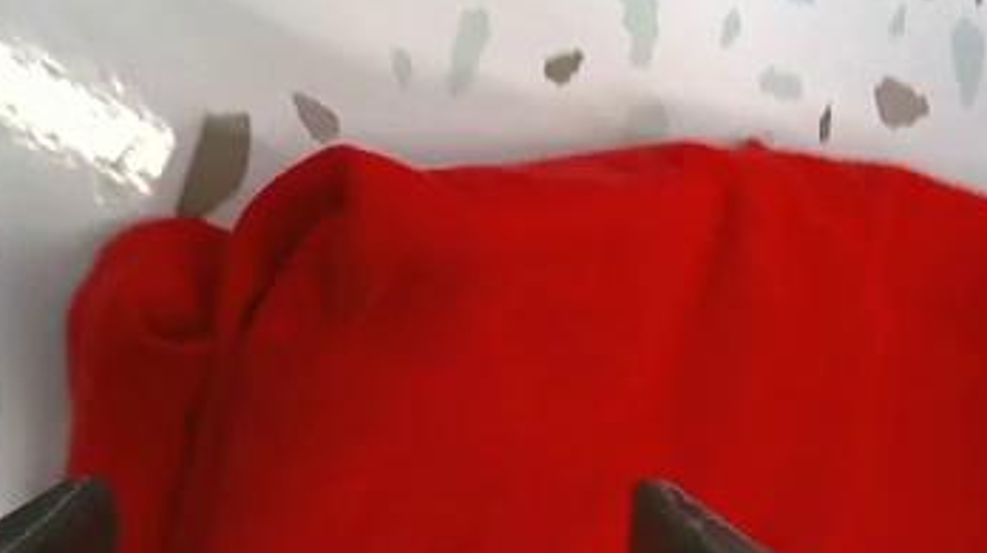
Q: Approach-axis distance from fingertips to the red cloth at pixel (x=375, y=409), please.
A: ~4.7 centimetres.
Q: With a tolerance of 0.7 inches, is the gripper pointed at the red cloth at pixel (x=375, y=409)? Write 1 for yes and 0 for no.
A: 0
